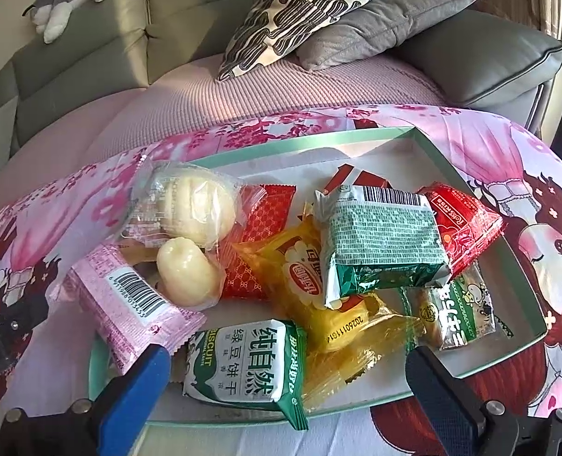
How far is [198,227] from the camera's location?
0.582 ft

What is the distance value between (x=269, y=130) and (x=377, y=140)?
134 mm

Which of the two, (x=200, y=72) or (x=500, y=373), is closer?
(x=500, y=373)

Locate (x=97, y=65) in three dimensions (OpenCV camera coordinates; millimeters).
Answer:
(-673, -631, 763)

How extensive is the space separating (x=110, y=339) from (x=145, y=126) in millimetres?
428

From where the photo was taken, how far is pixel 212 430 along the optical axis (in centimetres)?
13.2

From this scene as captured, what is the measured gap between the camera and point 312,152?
27.6cm

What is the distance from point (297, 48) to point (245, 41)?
101 millimetres

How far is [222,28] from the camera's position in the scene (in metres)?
0.723

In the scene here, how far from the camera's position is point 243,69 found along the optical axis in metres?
0.469

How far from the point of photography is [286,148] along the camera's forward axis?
0.273 meters

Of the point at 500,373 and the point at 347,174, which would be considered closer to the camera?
the point at 500,373

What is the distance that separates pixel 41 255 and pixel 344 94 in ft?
1.623

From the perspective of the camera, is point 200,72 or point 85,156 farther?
point 200,72

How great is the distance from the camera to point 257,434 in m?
0.129

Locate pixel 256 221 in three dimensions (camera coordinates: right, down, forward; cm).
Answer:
(-1.9, -0.5, 22.0)

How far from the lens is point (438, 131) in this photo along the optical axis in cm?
30.0

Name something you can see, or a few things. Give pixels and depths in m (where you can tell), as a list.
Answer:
- green biscuit pack (248, 367): 0.117 m
- grey sofa (96, 54)
- shallow mint-rimmed cardboard tray (438, 159): 0.231 m
